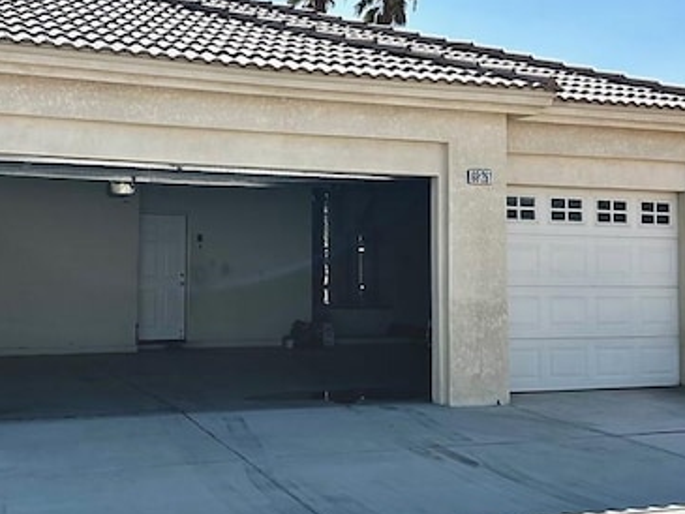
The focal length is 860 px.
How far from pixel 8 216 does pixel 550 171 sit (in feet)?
29.7

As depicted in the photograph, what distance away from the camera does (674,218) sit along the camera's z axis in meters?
12.6

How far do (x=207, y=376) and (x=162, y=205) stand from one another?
4.68m

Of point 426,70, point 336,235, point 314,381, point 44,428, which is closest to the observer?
point 44,428

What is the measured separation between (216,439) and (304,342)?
9.27 meters

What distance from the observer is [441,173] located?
10.5m

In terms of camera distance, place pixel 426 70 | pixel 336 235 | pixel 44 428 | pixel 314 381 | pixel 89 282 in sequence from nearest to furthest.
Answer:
pixel 44 428, pixel 426 70, pixel 314 381, pixel 89 282, pixel 336 235

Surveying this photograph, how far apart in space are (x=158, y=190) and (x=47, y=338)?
137 inches

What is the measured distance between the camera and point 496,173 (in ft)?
35.0

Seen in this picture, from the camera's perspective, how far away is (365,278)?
62.4 ft

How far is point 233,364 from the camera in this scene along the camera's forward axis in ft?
47.1

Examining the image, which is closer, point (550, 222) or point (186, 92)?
point (186, 92)

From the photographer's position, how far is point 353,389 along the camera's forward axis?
1179cm

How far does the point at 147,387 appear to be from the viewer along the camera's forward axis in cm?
1151

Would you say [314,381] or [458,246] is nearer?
[458,246]

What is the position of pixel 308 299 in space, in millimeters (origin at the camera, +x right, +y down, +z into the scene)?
(-715, 871, 18029)

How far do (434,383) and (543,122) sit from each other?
368 centimetres

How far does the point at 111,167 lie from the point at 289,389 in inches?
150

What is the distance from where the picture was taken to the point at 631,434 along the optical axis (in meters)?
9.16

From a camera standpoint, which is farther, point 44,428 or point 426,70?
point 426,70

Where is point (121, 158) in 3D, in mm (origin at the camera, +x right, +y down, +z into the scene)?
(-2337, -1042, 8924)

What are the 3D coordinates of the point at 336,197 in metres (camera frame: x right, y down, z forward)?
(-0.13, -1.24, 18.04)

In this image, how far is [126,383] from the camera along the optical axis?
11.8 metres
